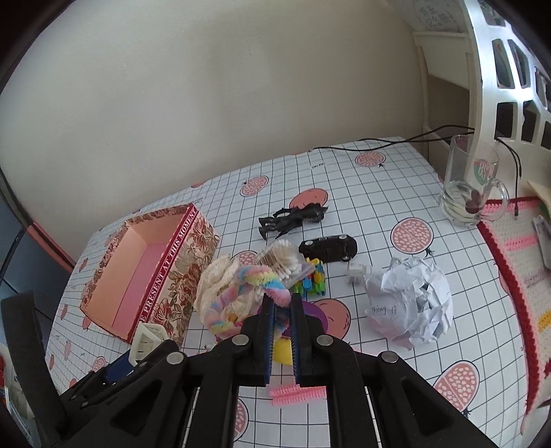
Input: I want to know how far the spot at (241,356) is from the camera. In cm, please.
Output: 6.9 cm
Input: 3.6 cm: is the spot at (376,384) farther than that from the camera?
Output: yep
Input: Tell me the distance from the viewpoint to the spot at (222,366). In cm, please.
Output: 6.0 cm
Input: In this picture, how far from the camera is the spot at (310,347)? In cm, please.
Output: 7.3 cm
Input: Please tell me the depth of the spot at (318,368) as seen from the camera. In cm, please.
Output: 6.5 cm
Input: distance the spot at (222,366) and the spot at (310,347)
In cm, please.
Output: 3.4 cm
